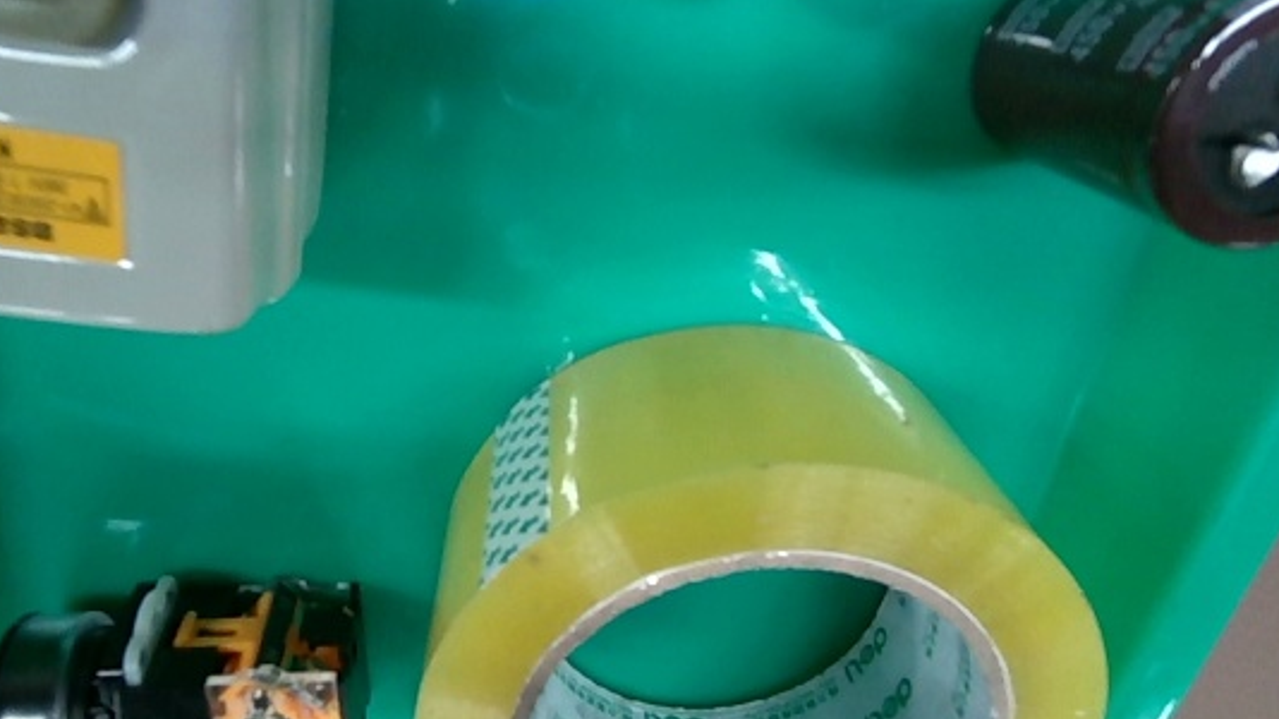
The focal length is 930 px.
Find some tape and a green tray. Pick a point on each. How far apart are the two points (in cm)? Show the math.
Tape: pixel (695, 456), depth: about 13.3 cm
Green tray: pixel (604, 140), depth: about 15.2 cm
Offset across the image: about 5.2 cm
Depth offset = 15.2 - 13.3 = 1.9 cm
Distance = sqrt(offset across the image^2 + depth offset^2) = sqrt(5.2^2 + 1.9^2) = 5.5 cm
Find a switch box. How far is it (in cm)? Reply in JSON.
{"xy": [51, 32], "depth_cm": 9.5}
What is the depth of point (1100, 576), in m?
0.17
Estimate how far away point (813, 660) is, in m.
0.20
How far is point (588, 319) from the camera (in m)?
0.17
